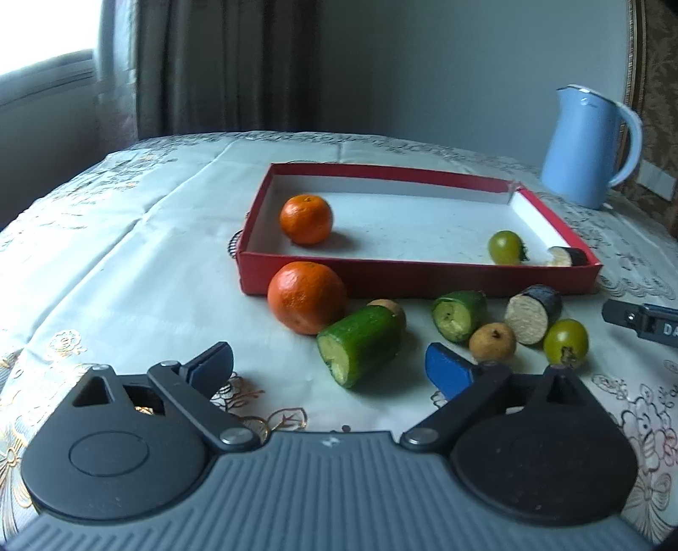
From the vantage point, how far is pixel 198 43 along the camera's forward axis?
2.104 ft

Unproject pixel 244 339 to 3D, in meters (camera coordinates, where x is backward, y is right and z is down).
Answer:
(-0.178, -0.051, 0.041)

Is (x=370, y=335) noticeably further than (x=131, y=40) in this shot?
No

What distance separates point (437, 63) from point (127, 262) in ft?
4.052

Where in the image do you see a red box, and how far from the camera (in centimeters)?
(418, 280), 20.1 centimeters

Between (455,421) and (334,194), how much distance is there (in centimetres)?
31.3

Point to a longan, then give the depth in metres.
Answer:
[493,342], 0.157 metres

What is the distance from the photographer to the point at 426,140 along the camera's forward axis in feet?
3.819

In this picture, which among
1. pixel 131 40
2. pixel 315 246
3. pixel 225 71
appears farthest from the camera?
pixel 225 71

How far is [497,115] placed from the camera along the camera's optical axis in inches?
39.01

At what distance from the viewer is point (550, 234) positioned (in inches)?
11.57

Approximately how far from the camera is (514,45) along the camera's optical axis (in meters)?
0.823

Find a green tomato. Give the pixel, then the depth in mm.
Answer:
(505,247), 242 mm

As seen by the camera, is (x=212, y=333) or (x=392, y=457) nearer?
(x=392, y=457)

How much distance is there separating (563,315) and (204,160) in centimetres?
51.5

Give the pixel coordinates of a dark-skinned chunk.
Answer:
(533, 313)

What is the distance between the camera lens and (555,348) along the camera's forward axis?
15.7 cm

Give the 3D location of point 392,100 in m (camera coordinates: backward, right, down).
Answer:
(-1.127, 0.246, -0.678)

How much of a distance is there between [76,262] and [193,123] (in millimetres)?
673

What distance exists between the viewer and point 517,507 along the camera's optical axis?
0.034 m

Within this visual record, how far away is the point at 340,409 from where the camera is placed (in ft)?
0.471
